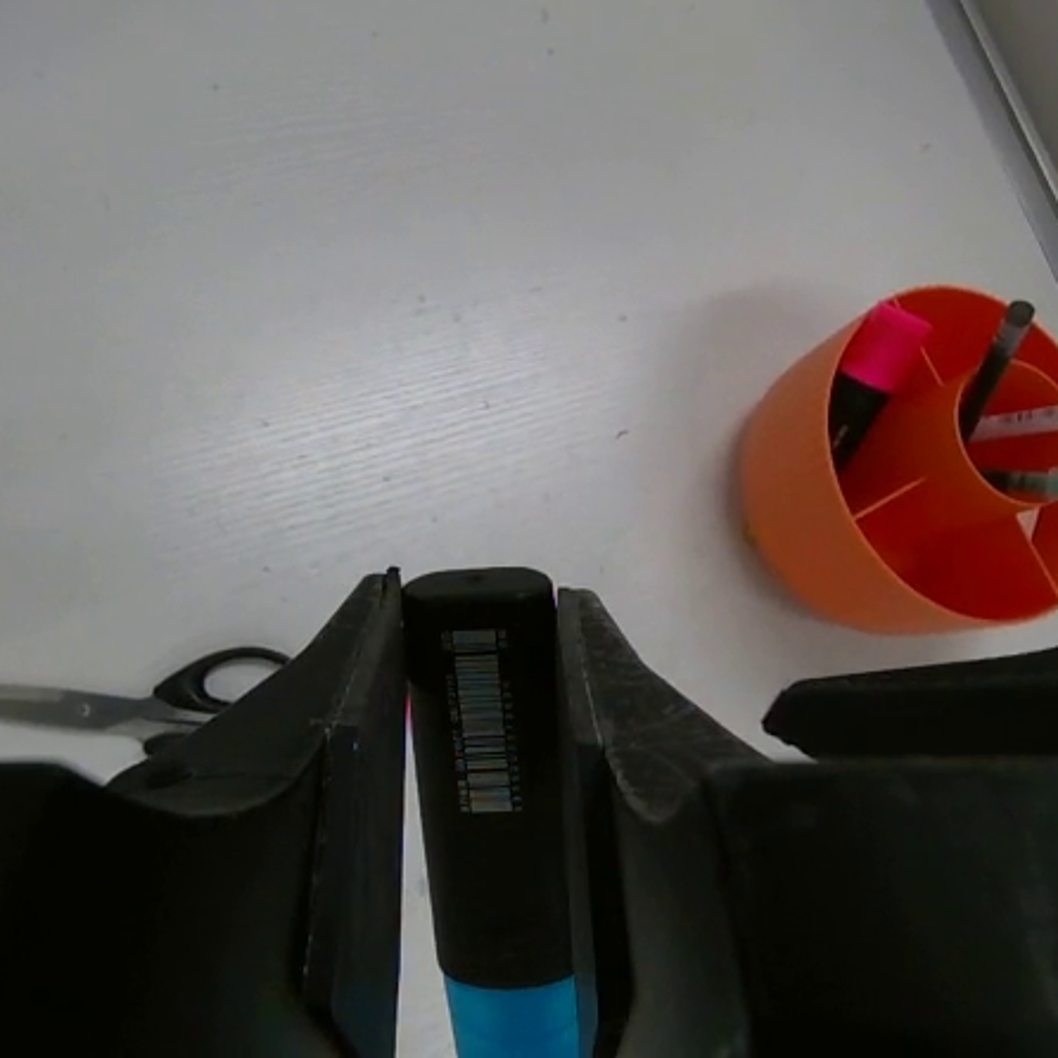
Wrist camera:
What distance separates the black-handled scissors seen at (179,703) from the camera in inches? roughly 14.5 inches
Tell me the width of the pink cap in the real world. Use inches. roughly 1.1 inches
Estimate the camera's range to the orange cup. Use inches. roughly 16.2 inches
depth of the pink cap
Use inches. roughly 15.1 inches
